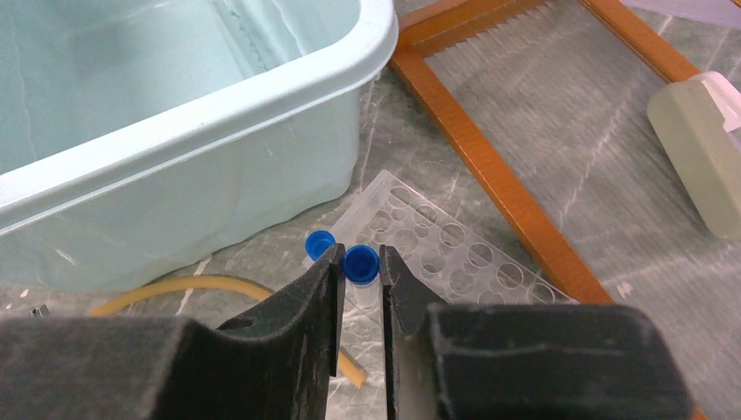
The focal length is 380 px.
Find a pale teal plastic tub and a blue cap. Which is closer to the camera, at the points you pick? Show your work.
Pale teal plastic tub: pixel (109, 73), depth ≈ 30.1 cm
Blue cap: pixel (361, 262), depth ≈ 13.7 cm
Depths: 13.7 < 30.1
Closer: blue cap
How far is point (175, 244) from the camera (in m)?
0.208
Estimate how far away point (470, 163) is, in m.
0.245
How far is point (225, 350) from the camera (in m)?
0.043
